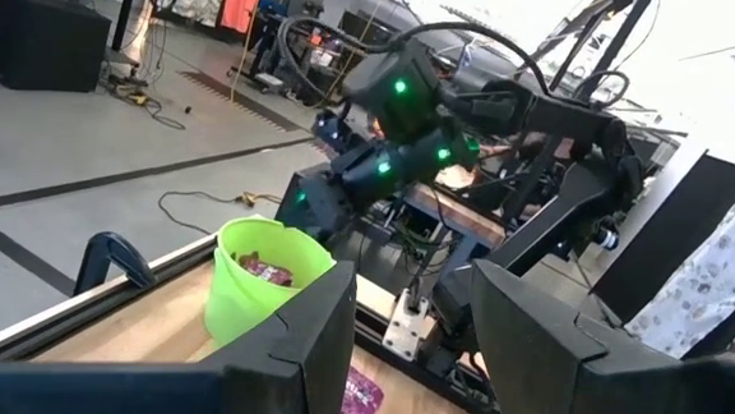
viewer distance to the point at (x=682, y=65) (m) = 3.919
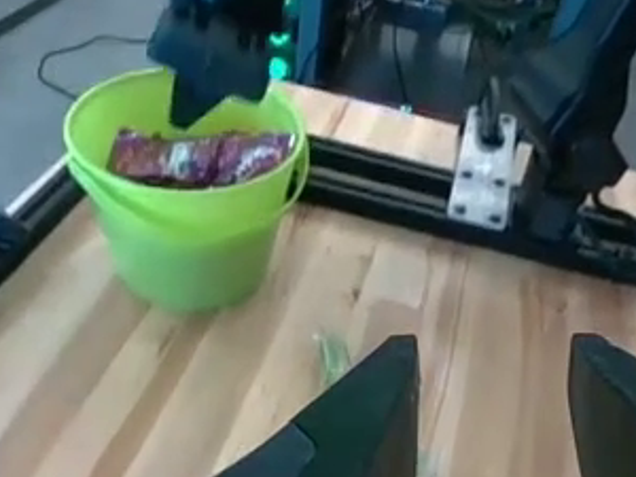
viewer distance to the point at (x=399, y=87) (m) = 2.433
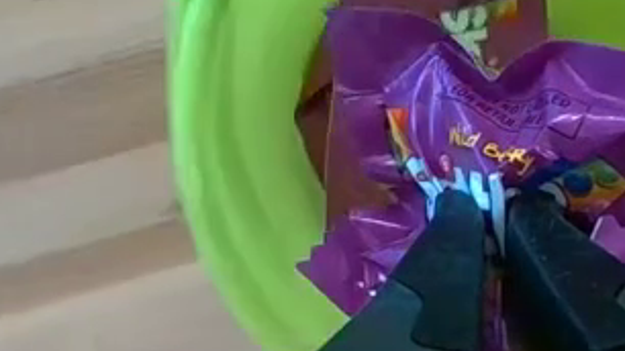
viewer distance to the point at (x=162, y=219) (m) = 0.255
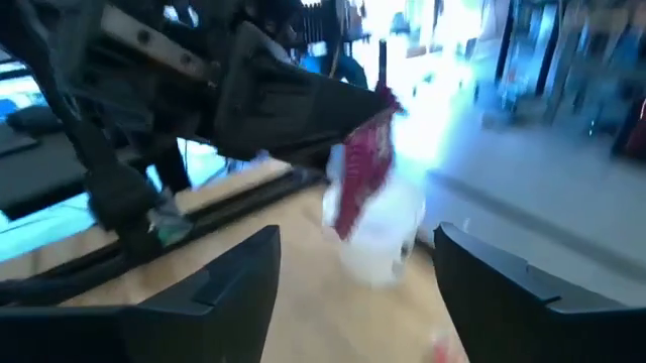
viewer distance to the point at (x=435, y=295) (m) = 0.470
